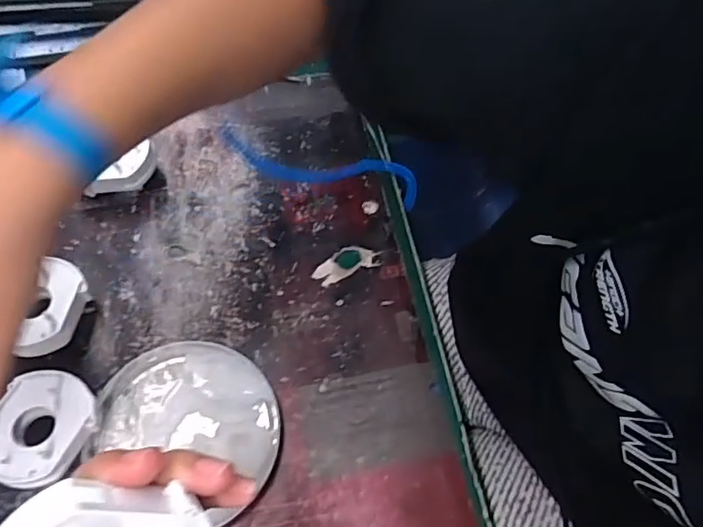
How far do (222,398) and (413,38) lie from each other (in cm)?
27.5

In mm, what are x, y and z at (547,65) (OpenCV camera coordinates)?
(100, -101, 274)

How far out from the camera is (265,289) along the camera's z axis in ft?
1.44

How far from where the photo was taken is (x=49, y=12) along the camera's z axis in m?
0.52

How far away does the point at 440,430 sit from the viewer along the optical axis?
1.320ft

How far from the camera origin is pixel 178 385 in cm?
39.8

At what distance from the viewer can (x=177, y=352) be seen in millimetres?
403

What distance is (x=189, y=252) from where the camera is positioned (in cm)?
44.6

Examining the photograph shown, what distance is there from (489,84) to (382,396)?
23.5 cm

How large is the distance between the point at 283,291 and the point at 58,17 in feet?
1.18

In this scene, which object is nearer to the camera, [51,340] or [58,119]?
[58,119]

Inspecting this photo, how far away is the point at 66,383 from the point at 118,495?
218mm

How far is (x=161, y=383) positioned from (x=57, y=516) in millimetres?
241

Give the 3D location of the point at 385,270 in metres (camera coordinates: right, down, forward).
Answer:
(0.028, 0.006, 0.453)

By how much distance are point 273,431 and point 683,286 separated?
0.34 m

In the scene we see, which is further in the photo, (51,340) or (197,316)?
(197,316)

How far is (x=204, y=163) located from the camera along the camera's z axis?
0.49m

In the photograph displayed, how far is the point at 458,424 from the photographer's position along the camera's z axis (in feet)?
1.33

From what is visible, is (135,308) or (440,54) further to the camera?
(135,308)

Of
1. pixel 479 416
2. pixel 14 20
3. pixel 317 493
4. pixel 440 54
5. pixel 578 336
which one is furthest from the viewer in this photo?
pixel 479 416

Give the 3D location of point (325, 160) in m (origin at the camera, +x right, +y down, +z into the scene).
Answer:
(-0.024, -0.096, 0.497)

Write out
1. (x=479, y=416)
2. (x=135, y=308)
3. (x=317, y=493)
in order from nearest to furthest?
1. (x=317, y=493)
2. (x=135, y=308)
3. (x=479, y=416)

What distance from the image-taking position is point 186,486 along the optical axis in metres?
0.20
